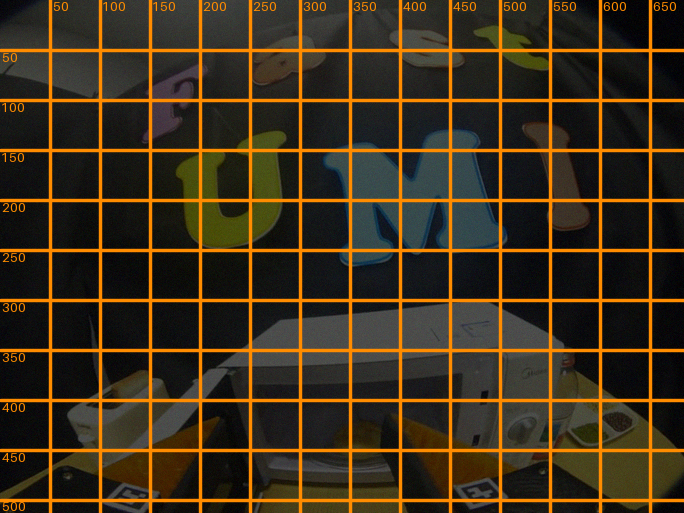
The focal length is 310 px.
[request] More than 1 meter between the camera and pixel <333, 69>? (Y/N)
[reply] N
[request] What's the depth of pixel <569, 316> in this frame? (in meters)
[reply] Pixel <569, 316> is at a depth of 0.547 meters.
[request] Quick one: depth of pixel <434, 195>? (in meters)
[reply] The range from the camera to pixel <434, 195> is 0.608 meters.
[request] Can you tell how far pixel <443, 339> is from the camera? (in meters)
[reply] Pixel <443, 339> appears at a camera distance of 0.327 meters.
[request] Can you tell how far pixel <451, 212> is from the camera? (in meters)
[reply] Along the camera's viewing axis, pixel <451, 212> is 0.599 meters out.
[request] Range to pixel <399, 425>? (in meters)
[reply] Pixel <399, 425> has a depth from the camera of 0.121 meters.
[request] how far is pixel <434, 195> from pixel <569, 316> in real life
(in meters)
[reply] A straight line from pixel <569, 316> to pixel <434, 195> would be 0.431 meters long.
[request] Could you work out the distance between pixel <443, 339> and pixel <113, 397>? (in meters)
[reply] A string stretched from pixel <443, 339> to pixel <113, 397> would measure 0.492 meters.
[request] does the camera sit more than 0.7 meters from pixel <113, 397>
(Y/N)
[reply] N
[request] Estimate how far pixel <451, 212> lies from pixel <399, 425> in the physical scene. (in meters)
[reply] Between pixel <399, 425> and pixel <451, 212>, the distance is 0.551 meters.
